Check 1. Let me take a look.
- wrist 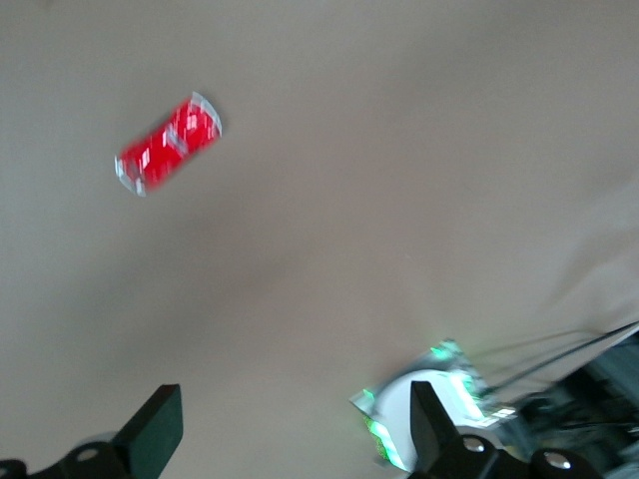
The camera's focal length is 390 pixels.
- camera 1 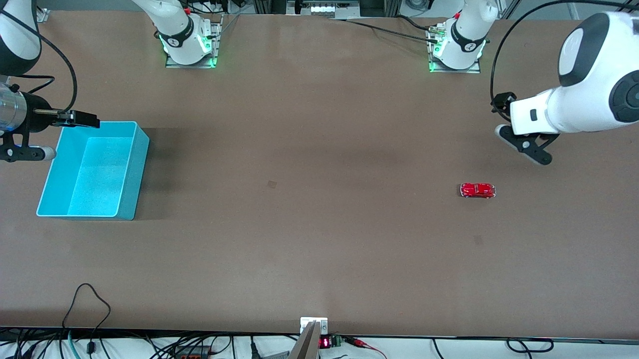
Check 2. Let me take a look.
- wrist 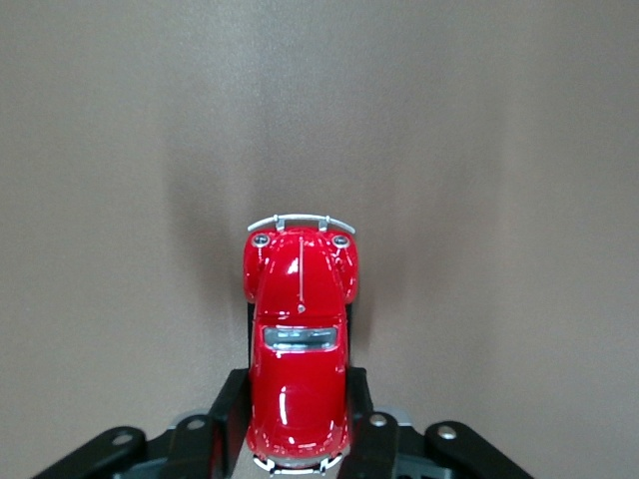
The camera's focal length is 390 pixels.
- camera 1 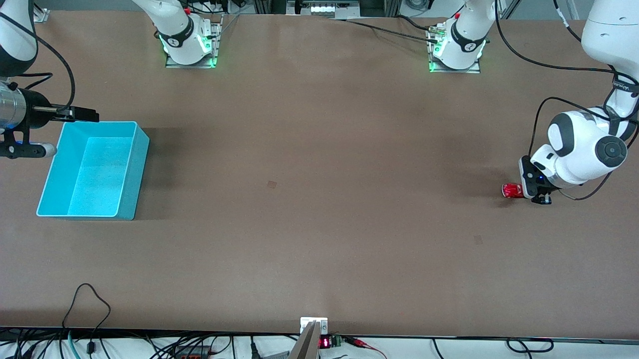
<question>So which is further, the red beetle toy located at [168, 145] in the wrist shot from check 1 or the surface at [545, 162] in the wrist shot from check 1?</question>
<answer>surface at [545, 162] in the wrist shot from check 1</answer>
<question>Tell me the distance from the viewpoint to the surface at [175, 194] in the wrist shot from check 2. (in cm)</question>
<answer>16</answer>
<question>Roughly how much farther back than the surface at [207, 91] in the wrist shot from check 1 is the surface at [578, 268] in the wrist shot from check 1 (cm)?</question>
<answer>22</answer>
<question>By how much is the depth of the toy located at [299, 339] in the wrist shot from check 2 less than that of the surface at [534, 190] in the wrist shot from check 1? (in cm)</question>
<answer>39</answer>
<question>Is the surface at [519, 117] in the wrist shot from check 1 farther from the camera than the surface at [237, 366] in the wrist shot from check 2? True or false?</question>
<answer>true</answer>
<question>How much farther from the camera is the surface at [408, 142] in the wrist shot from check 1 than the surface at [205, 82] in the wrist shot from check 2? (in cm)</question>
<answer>30</answer>
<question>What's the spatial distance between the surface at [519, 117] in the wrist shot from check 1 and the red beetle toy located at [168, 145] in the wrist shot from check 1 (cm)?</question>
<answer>41</answer>
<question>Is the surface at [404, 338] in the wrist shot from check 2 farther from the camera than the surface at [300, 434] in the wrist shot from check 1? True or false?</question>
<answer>false</answer>
